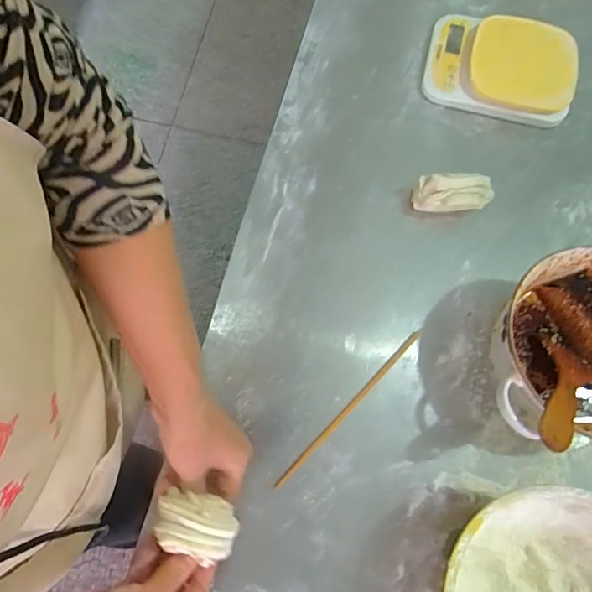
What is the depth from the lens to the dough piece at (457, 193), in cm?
59.4
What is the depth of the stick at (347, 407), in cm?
54.0
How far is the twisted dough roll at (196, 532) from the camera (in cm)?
40.8
